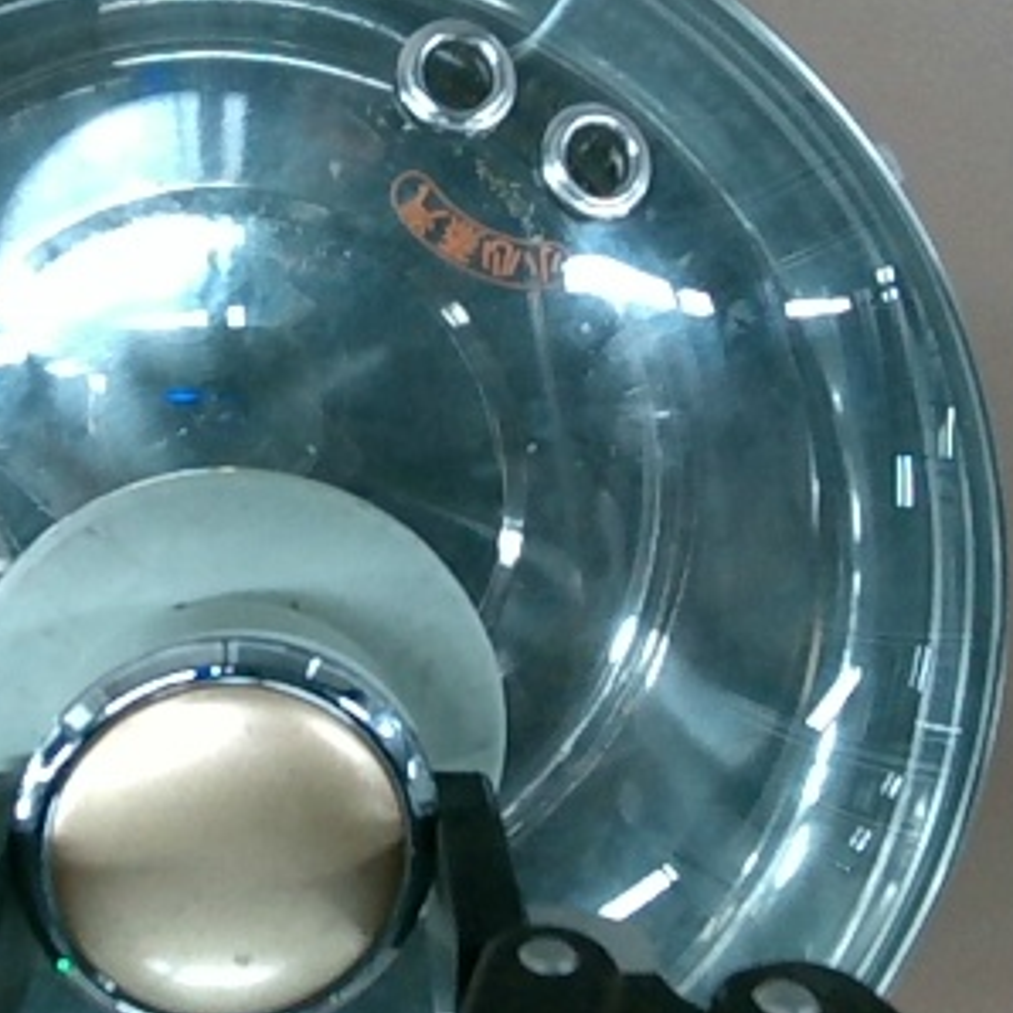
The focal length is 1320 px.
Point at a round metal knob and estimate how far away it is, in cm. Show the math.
Pixel: (232, 851)
Endpoints: (39, 851), (416, 851)
Span in pixels = 416 - 39 = 377 px
True span ≈ 4.1 cm
Distance from the camera = focal length · true span / span in pixels = 1320 · 4.1 / 377 = 14.4 cm
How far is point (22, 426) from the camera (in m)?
0.200
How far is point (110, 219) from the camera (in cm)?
19.7
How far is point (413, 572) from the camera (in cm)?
16.9
